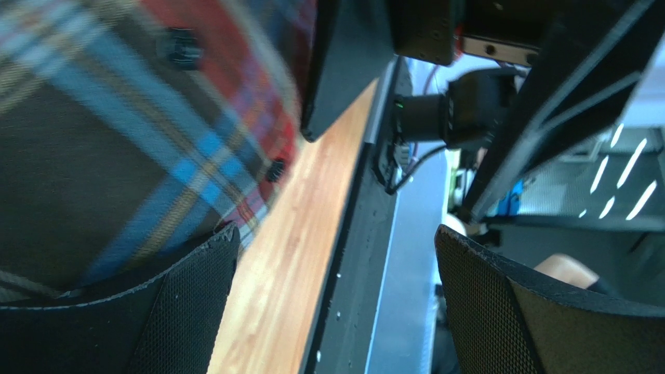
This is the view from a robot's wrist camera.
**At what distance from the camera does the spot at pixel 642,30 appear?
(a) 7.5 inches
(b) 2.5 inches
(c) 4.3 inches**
c

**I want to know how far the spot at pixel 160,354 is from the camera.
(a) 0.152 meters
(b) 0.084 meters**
b

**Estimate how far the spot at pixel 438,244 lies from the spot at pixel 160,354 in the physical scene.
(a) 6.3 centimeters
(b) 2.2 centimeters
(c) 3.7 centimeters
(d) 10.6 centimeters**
d

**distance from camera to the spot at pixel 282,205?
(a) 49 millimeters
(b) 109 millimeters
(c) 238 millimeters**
c

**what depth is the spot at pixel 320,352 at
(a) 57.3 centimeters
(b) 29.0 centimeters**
b

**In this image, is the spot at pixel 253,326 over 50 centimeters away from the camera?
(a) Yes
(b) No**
b

